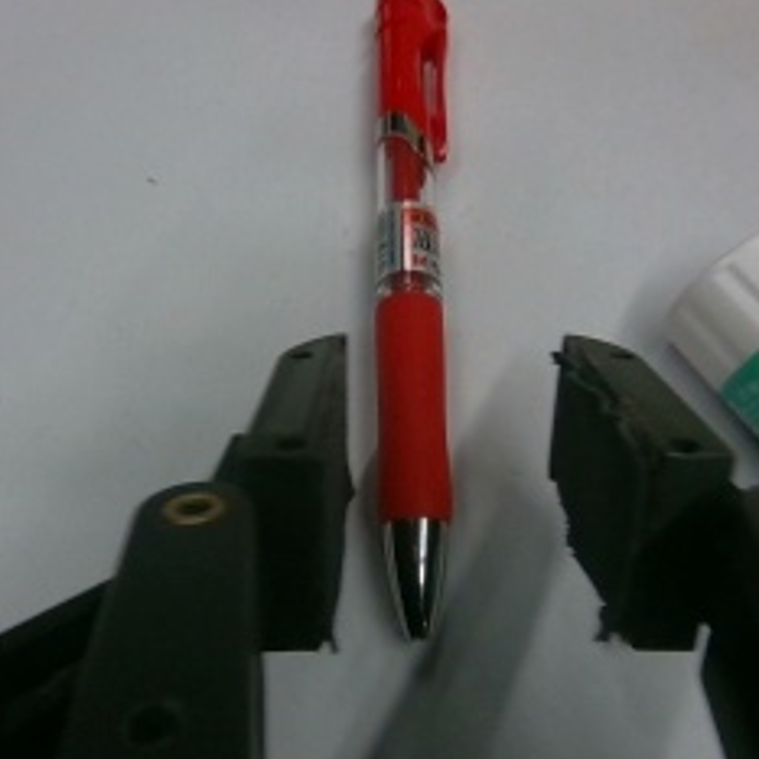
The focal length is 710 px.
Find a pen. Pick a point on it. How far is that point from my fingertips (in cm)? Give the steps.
Where the fingertips would meet: pixel (447, 419), depth ≈ 11.4 cm
Pen: pixel (415, 503), depth ≈ 10.6 cm
Forward = object depth - fingertip depth = 10.6 - 11.4 = -0.8 cm
Right of the fingertips ≈ -0.5 cm
Down from the fingertips ≈ 1.2 cm
Total distance = sqrt(forward^2 + right^2 + down^2) = sqrt((-0.8)^2 + (-0.5)^2 + 1.2^2) = 1.5 cm
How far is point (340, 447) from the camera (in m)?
0.086
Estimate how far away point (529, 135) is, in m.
0.149
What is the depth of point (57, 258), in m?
0.138
